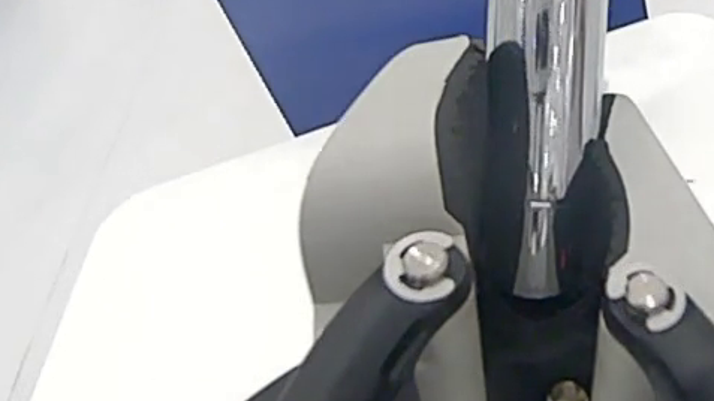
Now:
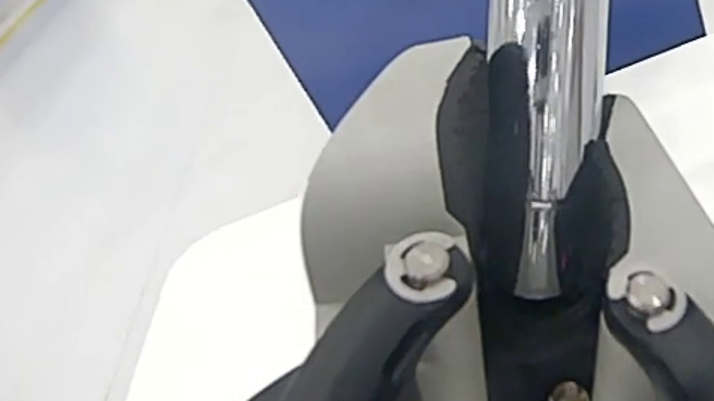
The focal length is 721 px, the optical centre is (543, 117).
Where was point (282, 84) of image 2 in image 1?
[225, 48]
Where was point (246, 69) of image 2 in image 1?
[181, 42]
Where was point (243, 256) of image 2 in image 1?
[177, 215]
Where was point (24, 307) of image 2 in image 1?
out of view
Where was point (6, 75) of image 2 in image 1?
out of view
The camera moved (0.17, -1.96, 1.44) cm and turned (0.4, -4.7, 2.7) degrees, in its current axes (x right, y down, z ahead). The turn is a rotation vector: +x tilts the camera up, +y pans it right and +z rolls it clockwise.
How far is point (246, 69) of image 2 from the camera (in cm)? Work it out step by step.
In image 1: (181, 42)
Lens distortion: small
Corrected for the turn = (181, 42) rotated by (-0.4, 4.7, -2.7) degrees = (250, 65)
Disparity in x = 250 − 246 = 4 px, too small to triangulate
Depth by eye ≈ 251.2 cm
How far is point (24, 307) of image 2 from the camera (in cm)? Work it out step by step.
In image 1: out of view, so can't triangulate
Depth by eye ≈ 179.1 cm
